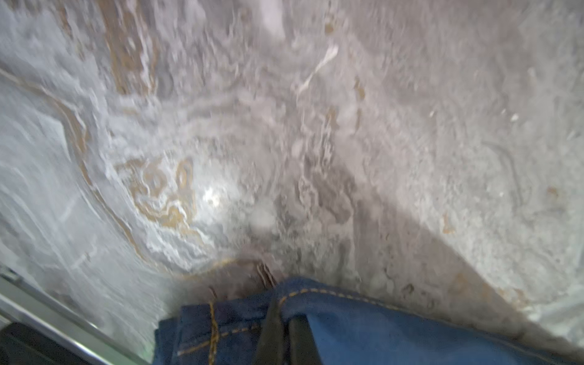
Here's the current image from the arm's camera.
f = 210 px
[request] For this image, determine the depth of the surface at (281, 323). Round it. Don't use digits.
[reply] Seven centimetres.
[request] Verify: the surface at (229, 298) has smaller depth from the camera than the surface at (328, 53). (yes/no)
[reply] No.
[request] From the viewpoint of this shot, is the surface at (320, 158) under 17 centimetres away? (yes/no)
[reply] Yes.
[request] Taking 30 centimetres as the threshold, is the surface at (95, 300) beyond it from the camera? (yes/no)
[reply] No.
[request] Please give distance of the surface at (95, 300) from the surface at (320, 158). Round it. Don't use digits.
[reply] Nineteen centimetres.
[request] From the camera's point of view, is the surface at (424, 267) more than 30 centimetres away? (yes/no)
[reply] No.
